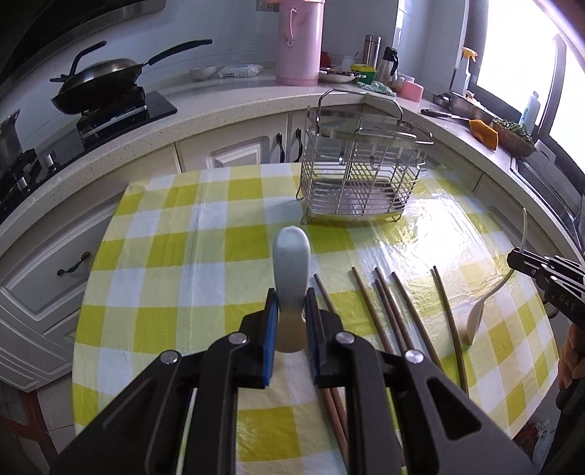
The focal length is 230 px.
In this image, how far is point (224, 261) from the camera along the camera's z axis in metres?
0.272

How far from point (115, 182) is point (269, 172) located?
322 mm

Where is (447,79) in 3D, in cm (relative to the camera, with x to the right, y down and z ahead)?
(76.0, -78.3, 68.1)

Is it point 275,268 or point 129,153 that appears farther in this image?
point 129,153

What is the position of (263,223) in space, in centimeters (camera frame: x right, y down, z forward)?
(-3.9, -2.5, 31.6)

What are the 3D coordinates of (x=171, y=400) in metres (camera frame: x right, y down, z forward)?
(-0.038, 0.050, 0.050)

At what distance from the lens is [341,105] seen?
1.902 feet

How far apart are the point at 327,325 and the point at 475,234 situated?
0.425m

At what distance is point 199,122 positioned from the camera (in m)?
0.373

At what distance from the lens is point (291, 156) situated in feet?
2.074

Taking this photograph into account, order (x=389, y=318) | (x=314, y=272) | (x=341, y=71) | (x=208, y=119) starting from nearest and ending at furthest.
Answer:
(x=389, y=318) < (x=314, y=272) < (x=208, y=119) < (x=341, y=71)

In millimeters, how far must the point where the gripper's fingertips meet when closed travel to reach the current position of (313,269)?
144

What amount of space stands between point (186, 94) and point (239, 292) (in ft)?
1.995

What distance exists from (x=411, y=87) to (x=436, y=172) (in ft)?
1.359

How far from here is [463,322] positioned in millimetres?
224

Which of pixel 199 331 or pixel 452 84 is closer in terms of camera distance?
pixel 199 331

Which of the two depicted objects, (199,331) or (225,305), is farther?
(225,305)

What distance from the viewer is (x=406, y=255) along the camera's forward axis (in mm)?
292

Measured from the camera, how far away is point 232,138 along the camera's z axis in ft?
1.557

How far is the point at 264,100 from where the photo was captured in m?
0.427

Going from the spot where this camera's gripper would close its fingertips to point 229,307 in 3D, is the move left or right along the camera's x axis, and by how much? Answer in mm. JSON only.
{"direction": "left", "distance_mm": 68}

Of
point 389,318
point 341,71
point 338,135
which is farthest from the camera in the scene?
point 341,71

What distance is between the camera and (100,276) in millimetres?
237

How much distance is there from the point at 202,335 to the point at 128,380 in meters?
0.110

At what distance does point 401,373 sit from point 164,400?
0.079m

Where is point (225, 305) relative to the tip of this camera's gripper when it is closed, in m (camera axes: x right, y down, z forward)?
(-0.073, 0.036, 0.104)

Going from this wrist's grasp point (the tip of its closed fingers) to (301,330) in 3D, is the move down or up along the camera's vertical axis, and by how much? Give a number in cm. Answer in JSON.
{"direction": "down", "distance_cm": 2.0}
